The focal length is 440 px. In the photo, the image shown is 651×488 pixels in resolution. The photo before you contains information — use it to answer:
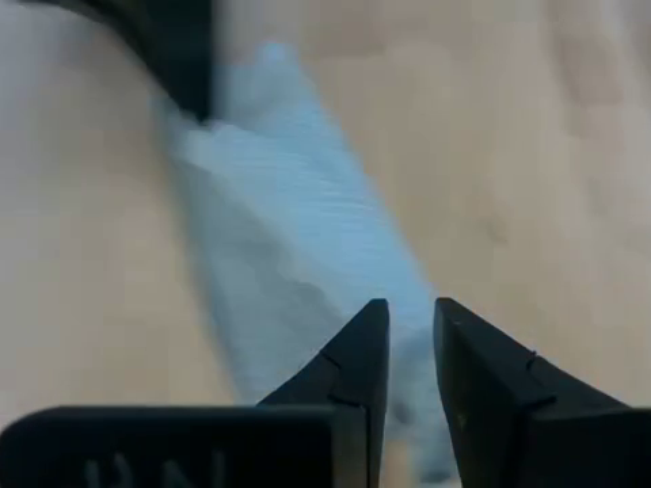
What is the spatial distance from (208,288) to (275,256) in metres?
0.037

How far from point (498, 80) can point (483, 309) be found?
13.0 centimetres

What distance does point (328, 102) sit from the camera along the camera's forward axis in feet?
0.800

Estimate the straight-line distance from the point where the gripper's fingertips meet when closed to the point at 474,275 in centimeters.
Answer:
11.9

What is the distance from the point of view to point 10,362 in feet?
0.724

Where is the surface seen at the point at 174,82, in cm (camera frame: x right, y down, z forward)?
(-7.5, -8.1, 22.8)

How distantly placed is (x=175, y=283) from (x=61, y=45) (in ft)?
0.521

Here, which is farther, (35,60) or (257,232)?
(35,60)

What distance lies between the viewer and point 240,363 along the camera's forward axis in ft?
0.696

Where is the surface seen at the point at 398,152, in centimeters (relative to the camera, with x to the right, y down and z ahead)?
(3.9, -4.9, 23.4)

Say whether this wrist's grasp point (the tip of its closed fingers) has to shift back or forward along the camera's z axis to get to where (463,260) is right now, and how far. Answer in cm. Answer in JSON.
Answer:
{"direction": "forward", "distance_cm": 10.8}

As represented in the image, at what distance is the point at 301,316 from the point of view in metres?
0.215

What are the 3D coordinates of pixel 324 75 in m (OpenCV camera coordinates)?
(0.000, -0.095, 0.248)

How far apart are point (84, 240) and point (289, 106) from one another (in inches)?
4.98

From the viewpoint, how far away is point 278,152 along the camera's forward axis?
23.7 cm

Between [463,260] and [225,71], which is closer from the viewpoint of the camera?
[463,260]

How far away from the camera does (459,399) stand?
0.078 metres

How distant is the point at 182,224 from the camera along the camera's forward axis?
23.2cm

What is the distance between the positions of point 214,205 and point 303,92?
79 mm

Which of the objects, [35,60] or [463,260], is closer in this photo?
[463,260]

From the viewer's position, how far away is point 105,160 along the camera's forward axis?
0.244 meters

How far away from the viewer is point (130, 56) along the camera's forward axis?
0.260m

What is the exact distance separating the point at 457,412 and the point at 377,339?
2.1cm

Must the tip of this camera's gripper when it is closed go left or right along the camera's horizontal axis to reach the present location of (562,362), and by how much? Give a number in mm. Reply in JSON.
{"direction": "right", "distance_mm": 93}

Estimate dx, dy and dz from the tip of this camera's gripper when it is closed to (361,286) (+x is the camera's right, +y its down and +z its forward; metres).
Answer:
(-0.003, 0.001, 0.106)
